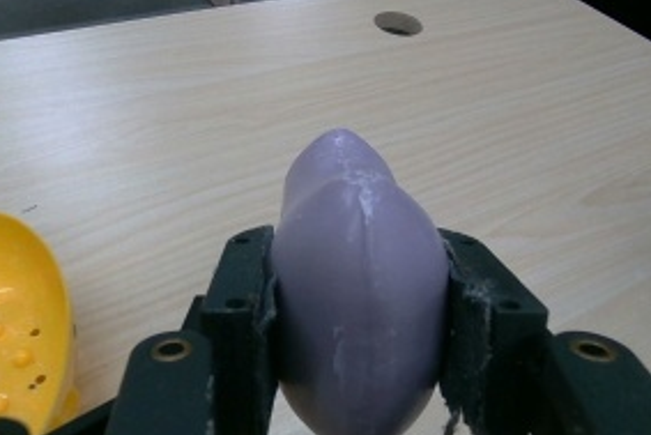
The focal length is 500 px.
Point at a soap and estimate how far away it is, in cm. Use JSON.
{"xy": [360, 261], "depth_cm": 7.7}
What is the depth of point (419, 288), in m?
0.081
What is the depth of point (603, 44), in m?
0.536
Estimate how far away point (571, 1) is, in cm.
60.7
